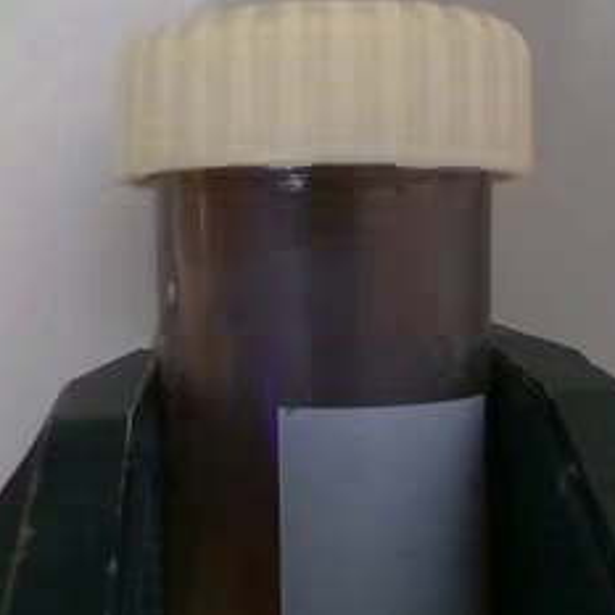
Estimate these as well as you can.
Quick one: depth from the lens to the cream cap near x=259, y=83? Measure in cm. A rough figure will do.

7 centimetres

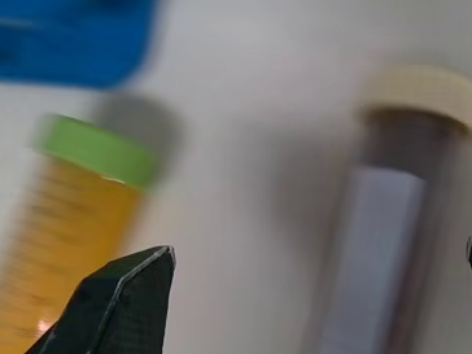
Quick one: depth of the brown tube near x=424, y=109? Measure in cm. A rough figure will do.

13 centimetres

